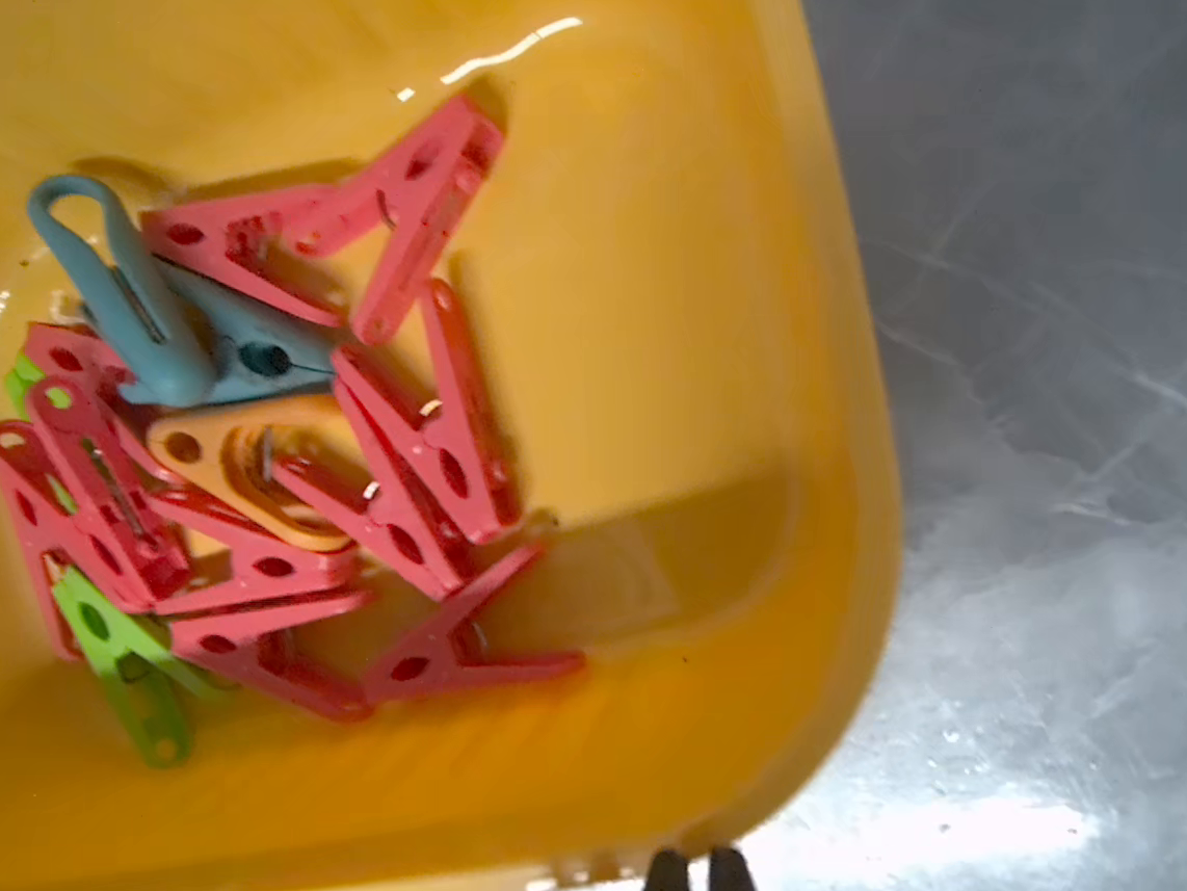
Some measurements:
Input: With x increasing rightward in the image, would sorting the list [the grey-blue clothespin near [139, 316], the red clothespin near [444, 434]] by ascending x leave it unchanged?
Output: yes
Input: Scanning the photo from right to left, which object comes up first: the bright green plastic clothespin near [125, 650] or the red clothespin near [444, 434]?
Output: the red clothespin
Input: If a loop walks image rows from top to bottom, which of the bright green plastic clothespin near [125, 650] or the grey-blue clothespin near [139, 316] does it hit last?
Output: the bright green plastic clothespin
